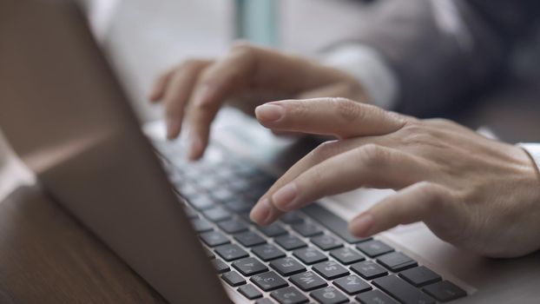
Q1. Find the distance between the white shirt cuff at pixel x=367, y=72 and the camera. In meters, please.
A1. 0.828m

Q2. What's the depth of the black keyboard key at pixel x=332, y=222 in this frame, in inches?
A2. 24.6in

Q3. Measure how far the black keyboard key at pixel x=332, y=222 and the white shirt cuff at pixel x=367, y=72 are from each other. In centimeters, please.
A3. 23.1cm

